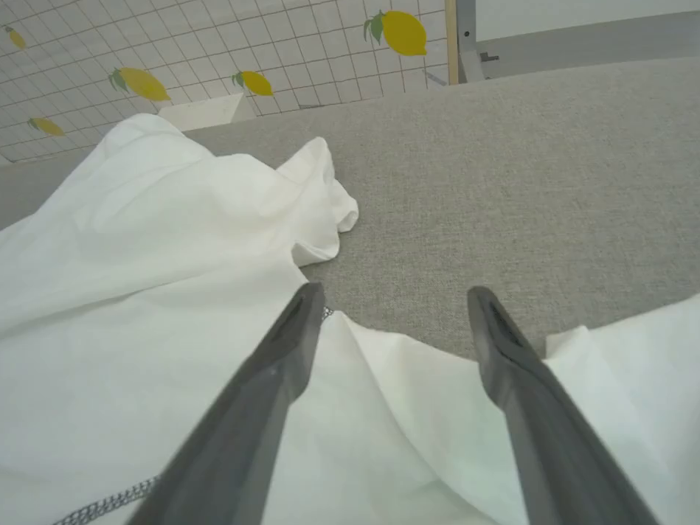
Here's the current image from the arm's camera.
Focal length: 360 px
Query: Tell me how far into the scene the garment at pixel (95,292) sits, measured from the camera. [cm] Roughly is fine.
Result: Around 22 centimetres.
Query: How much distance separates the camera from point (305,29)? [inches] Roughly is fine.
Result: Point (305,29) sits about 28 inches away.
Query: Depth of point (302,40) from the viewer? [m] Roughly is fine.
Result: Depth: 0.73 metres.
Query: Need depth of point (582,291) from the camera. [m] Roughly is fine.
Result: The depth is 0.16 metres.
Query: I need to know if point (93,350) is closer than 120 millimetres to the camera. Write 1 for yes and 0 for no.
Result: 0
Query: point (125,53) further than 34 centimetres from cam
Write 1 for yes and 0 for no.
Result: 1
